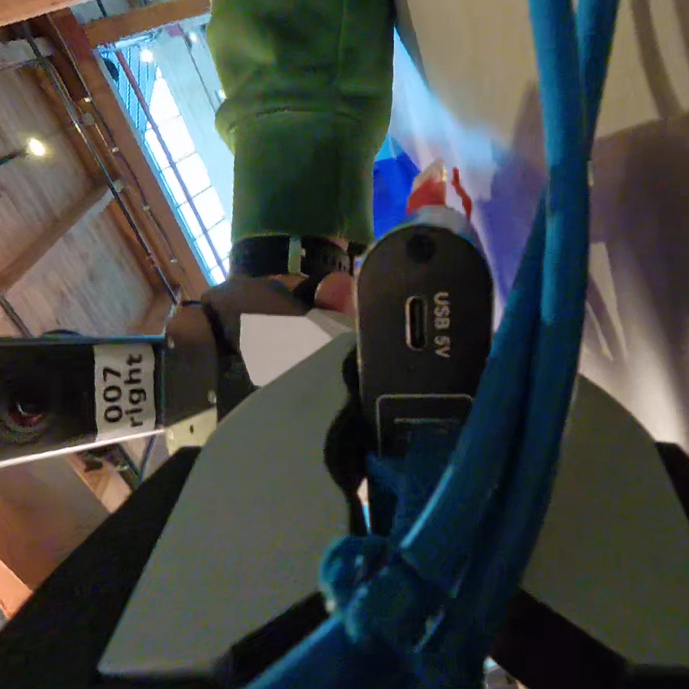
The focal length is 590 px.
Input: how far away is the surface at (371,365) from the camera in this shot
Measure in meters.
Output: 0.098 m
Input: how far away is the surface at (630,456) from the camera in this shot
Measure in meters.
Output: 0.084 m
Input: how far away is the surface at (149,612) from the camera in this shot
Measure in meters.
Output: 0.070 m
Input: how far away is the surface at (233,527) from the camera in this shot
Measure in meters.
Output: 0.080 m
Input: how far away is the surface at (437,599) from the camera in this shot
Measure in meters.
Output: 0.054 m
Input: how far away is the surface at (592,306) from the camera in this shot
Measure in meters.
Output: 0.151 m
